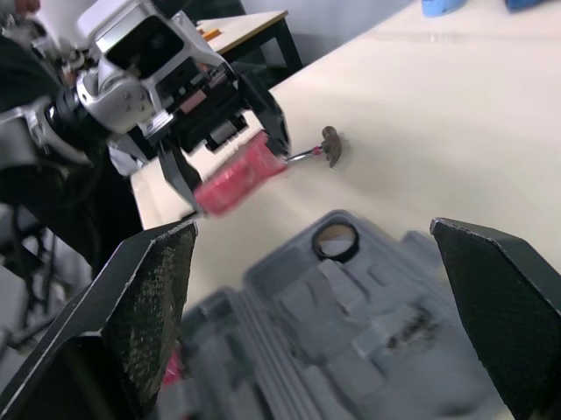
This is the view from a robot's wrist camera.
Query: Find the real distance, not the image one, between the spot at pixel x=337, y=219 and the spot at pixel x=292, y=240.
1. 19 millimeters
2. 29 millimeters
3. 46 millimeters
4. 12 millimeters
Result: 3.
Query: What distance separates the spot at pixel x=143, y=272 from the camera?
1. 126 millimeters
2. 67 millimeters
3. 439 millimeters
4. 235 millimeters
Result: 2.
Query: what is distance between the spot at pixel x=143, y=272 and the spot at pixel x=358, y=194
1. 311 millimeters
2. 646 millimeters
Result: 1.
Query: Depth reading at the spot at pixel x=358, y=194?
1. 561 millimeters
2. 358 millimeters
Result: 2.
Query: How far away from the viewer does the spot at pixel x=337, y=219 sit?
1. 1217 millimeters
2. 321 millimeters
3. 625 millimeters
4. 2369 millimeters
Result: 2.
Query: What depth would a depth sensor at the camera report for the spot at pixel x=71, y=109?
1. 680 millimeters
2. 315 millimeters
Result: 2.
